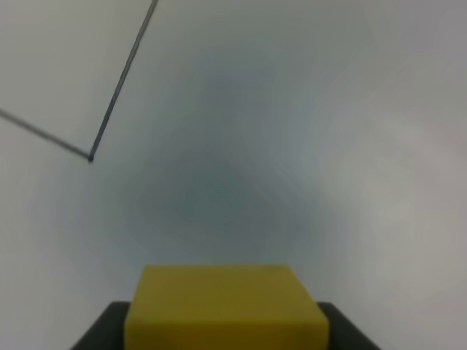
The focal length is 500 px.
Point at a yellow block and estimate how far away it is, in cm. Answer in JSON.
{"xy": [192, 342], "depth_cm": 9.8}
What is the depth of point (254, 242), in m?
0.287
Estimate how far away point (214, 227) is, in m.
0.291
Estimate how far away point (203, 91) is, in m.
0.283
